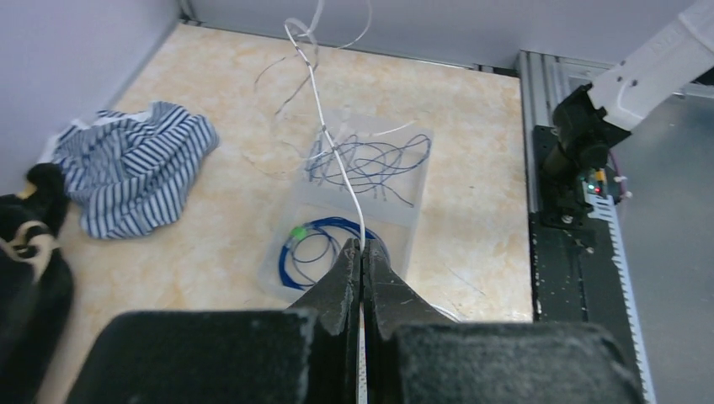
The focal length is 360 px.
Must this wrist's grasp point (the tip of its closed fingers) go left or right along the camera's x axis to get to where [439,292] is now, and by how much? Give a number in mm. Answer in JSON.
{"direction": "right", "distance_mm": 101}

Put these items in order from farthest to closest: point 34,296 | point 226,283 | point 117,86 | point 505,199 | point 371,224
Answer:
point 117,86 → point 505,199 → point 371,224 → point 226,283 → point 34,296

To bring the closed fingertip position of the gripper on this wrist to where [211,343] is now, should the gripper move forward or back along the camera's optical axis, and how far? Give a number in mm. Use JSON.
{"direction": "back", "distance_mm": 117}

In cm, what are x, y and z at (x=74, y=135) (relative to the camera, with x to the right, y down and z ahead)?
(-46.1, -10.6, 57.5)

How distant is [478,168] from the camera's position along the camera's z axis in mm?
587

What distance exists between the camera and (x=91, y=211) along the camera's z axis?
47.4 cm

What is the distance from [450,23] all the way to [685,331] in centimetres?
63.4

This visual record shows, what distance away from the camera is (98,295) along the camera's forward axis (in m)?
0.453

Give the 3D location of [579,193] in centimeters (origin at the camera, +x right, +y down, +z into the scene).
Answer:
(32.9, -1.3, 54.7)

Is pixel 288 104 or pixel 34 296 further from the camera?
pixel 288 104

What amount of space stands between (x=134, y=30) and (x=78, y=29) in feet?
0.398

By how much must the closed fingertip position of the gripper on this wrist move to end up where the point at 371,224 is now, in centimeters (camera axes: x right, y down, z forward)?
(1.3, 1.3, 37.3)

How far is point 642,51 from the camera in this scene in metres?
0.408

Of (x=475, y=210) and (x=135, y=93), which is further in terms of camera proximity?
(x=135, y=93)

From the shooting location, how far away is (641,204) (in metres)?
0.559

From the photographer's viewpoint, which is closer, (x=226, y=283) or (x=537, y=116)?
(x=226, y=283)

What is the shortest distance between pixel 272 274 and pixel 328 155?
0.207 m

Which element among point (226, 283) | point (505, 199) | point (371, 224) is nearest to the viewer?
point (226, 283)

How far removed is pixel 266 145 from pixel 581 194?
49.7 cm

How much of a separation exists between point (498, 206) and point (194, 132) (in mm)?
475

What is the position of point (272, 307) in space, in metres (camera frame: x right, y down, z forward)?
(-0.114, 0.133, 0.456)

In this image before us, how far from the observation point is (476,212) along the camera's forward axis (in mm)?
543

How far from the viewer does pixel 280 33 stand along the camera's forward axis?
2.470 ft

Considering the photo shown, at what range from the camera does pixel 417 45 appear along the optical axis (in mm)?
782

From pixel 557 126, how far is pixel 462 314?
0.947ft

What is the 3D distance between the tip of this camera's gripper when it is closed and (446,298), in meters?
0.358

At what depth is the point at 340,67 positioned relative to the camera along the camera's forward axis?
0.700 meters
